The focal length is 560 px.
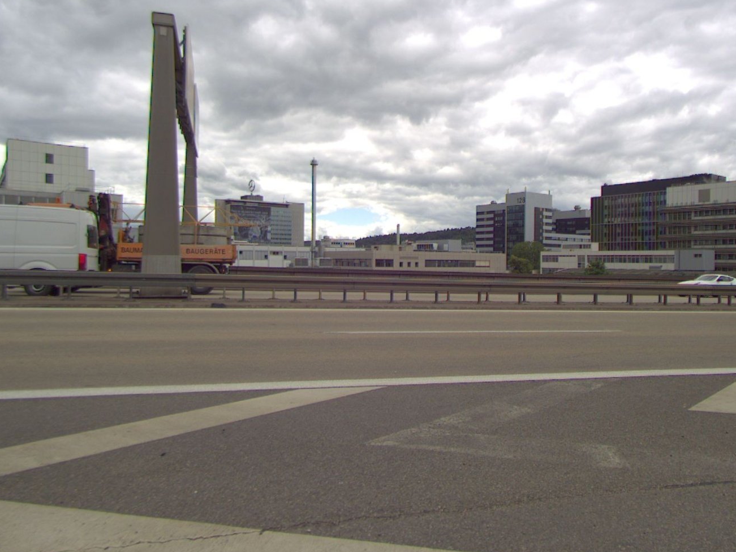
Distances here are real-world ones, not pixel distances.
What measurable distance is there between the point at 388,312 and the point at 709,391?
7280mm

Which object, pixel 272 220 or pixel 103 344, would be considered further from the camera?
pixel 272 220

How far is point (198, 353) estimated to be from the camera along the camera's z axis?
769cm

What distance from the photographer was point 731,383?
6.73m

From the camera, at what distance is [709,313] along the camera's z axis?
14.7 metres

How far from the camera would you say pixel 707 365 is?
777 centimetres

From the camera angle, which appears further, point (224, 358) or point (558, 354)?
point (558, 354)

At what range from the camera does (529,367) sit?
7.36m

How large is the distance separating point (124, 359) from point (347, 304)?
7.47 meters

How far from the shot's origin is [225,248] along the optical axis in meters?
21.0

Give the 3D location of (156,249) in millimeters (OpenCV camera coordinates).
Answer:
(-5433, -660, 14422)

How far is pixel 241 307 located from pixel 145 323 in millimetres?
2965

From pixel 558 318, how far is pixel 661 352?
4.08 metres

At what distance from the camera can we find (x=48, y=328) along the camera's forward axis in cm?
934

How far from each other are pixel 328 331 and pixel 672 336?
649 centimetres

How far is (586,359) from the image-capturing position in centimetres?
797

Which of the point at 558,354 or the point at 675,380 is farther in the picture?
the point at 558,354

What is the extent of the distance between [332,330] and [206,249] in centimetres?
1229

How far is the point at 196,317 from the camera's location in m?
11.1

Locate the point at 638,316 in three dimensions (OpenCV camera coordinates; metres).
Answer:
(6.68, 0.95, 13.61)

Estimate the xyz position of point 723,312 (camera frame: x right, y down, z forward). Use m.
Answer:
(9.74, 0.96, 15.05)

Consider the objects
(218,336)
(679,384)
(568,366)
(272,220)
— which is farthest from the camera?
(272,220)

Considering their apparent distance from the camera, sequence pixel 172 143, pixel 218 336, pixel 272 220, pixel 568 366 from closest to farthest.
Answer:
pixel 568 366 < pixel 218 336 < pixel 172 143 < pixel 272 220
